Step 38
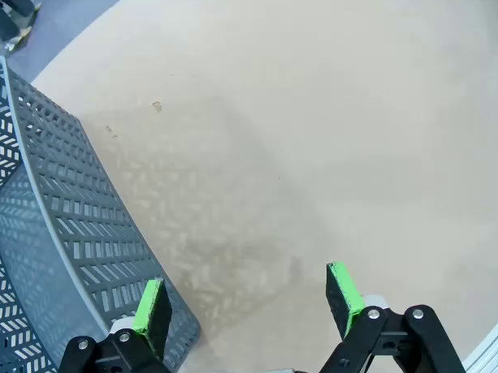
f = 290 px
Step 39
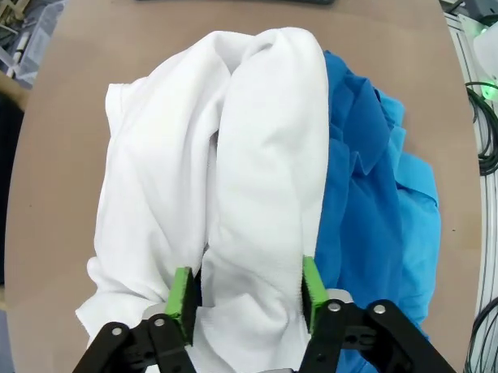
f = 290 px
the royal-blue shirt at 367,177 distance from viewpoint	224 millimetres
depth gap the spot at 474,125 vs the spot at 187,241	310 millimetres
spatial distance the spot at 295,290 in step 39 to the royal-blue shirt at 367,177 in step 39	133 millimetres
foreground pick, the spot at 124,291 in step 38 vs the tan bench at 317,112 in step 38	The spot at 124,291 in step 38
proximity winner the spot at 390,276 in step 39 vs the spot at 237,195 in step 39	The spot at 237,195 in step 39
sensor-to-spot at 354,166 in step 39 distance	216 millimetres
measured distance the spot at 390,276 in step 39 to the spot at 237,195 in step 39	159 millimetres
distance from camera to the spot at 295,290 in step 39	128 millimetres
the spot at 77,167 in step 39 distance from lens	293 millimetres
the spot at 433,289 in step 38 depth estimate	224 millimetres
